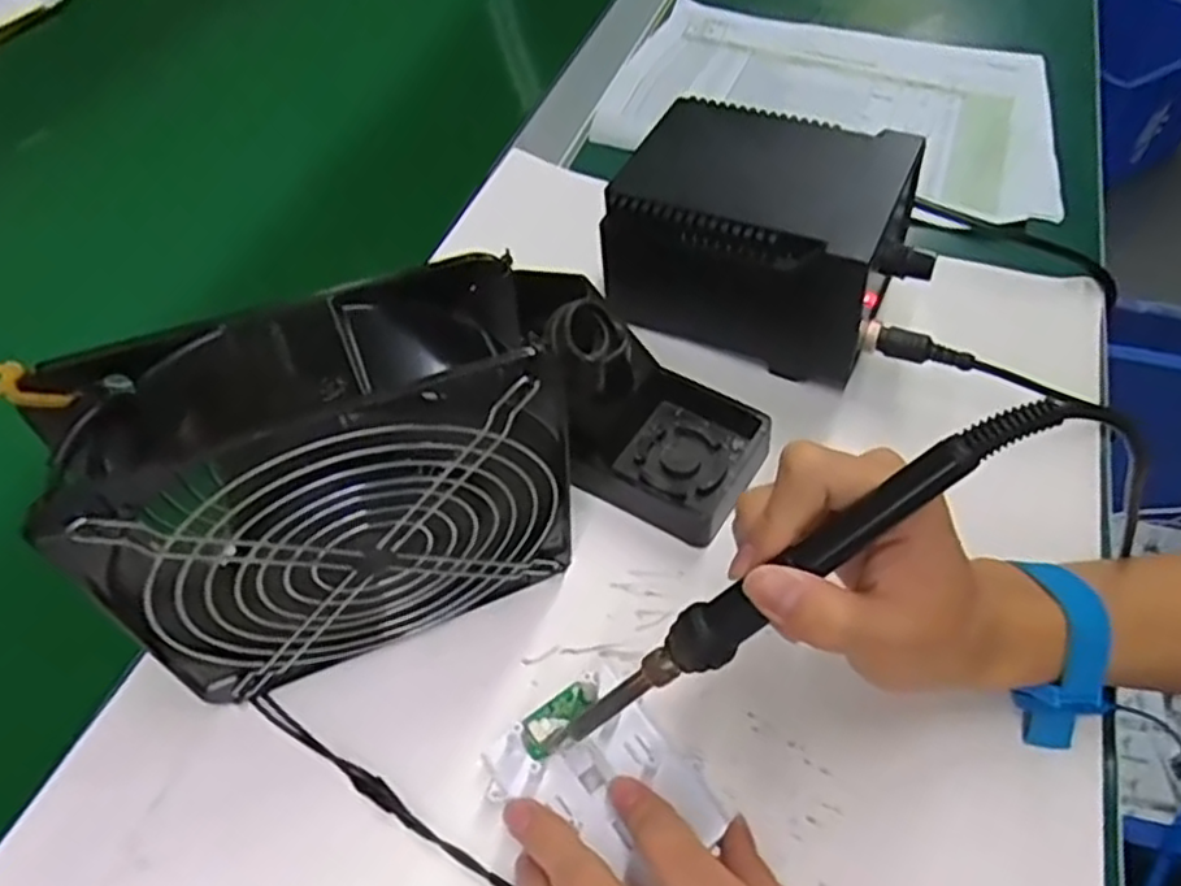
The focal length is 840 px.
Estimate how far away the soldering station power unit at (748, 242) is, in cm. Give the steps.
Edge pixels: (602, 259), (935, 259)
Real span ≈ 18.1 cm
Span in pixels = 935 - 602 = 333 px
Distance from the camera = focal length * real span / span in pixels = 840 * 18.1 / 333 = 45.7 cm
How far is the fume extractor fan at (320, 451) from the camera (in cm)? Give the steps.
Edge pixels: (34, 503), (617, 352)
Real span ≈ 22.0 cm
Span in pixels = sqrt((617 - 34)^2 + (503 - 352)^2) = 602 px
Distance from the camera = focal length * real span / span in pixels = 840 * 22.0 / 602 = 30.7 cm
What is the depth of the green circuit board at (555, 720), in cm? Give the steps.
Edge pixels: (593, 682), (529, 755)
Real span ≈ 3.8 cm
Span in pixels = sqrt((593 - 529)^2 + (755 - 682)^2) = 97 px
Distance from the camera = focal length * real span / span in pixels = 840 * 3.8 / 97 = 32.9 cm
